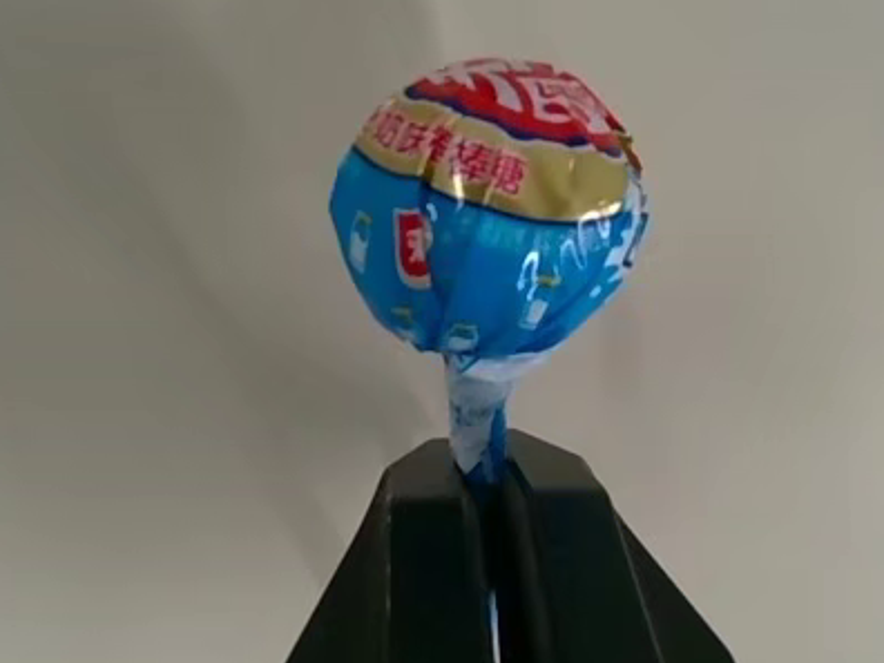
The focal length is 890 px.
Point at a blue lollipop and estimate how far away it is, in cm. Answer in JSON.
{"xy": [489, 215], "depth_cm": 7.2}
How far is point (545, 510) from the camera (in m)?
0.077
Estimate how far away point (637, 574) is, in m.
0.071
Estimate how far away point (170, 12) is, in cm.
9.8
